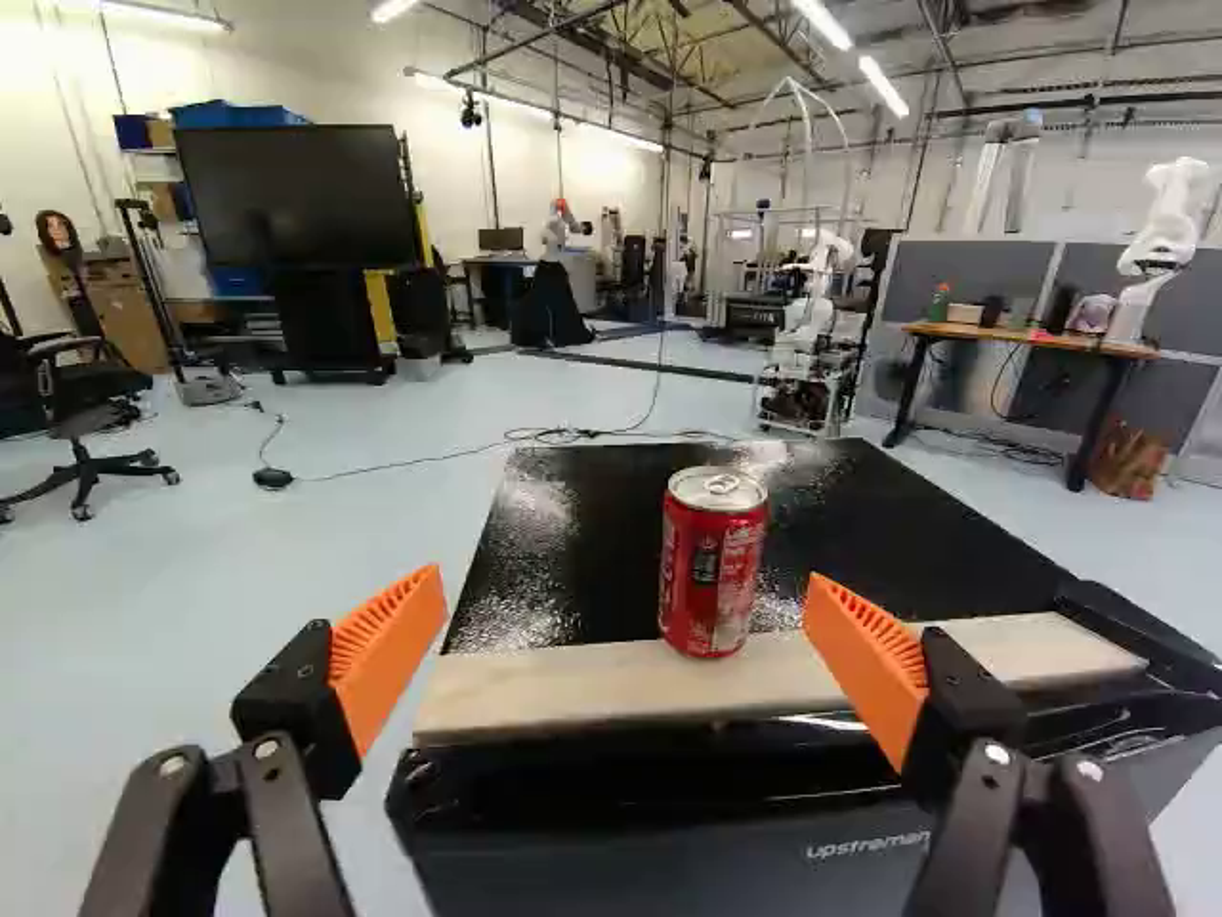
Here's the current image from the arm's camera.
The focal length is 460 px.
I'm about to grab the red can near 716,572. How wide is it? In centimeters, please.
5.2
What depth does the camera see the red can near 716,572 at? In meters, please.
0.240
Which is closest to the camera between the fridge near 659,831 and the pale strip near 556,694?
fridge
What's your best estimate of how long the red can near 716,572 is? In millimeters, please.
110
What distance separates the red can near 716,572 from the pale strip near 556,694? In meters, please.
0.111
